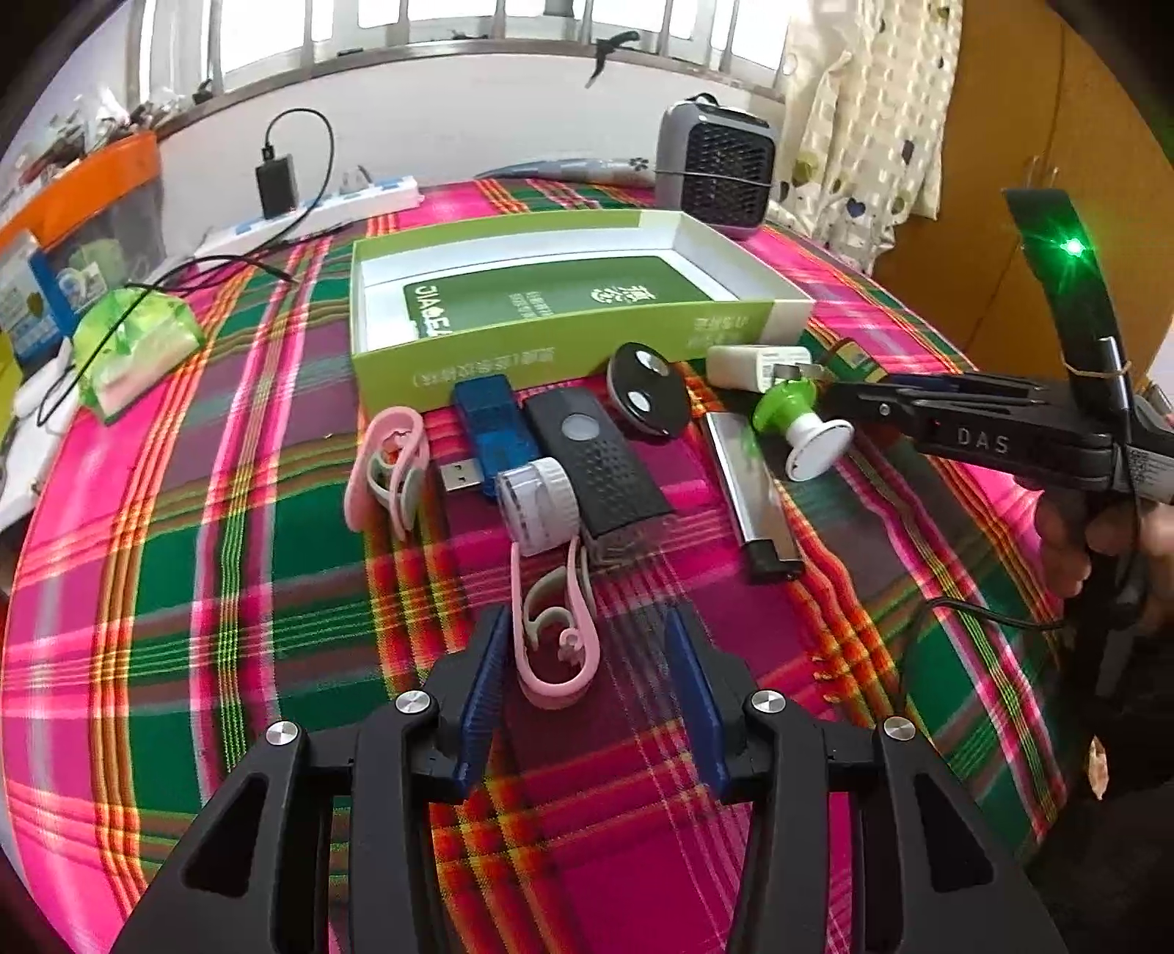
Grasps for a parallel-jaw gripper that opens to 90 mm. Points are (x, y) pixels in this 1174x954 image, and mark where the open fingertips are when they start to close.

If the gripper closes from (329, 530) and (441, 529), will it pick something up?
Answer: Yes

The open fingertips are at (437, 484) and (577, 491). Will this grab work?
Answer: No

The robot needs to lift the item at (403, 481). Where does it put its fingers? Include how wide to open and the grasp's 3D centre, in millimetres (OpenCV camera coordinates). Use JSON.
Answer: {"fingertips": [[342, 479], [456, 484]], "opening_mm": 45, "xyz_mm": [-67, -6, 150]}

